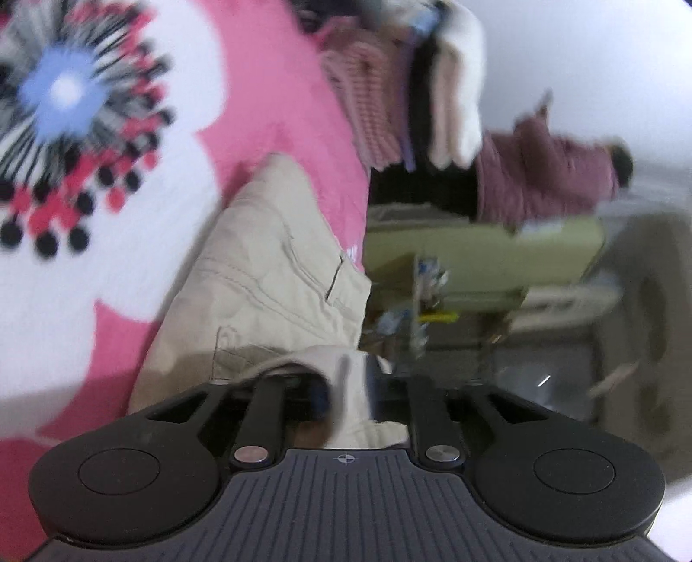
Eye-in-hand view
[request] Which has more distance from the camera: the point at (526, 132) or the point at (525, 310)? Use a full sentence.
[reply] Between the point at (525, 310) and the point at (526, 132), the more distant from the lens is the point at (525, 310).
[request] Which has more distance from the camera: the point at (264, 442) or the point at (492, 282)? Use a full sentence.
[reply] Between the point at (492, 282) and the point at (264, 442), the more distant from the lens is the point at (492, 282).
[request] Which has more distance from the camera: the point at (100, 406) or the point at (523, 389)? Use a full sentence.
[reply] Between the point at (523, 389) and the point at (100, 406), the more distant from the lens is the point at (523, 389).
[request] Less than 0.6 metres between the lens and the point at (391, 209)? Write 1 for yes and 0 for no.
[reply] 0
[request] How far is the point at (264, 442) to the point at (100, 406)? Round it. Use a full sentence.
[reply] The point at (264, 442) and the point at (100, 406) sit about 0.1 metres from each other.
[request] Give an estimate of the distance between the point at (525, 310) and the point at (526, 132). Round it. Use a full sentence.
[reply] Taking depth into account, the point at (525, 310) and the point at (526, 132) are 1.9 metres apart.
